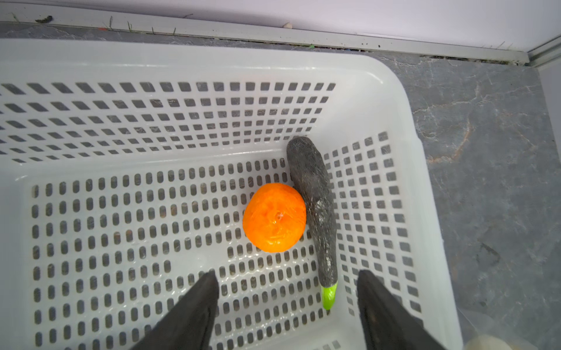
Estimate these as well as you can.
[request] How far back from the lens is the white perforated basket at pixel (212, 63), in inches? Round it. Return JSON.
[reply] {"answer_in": 5}
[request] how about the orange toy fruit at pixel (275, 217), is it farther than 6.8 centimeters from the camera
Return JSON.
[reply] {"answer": true}
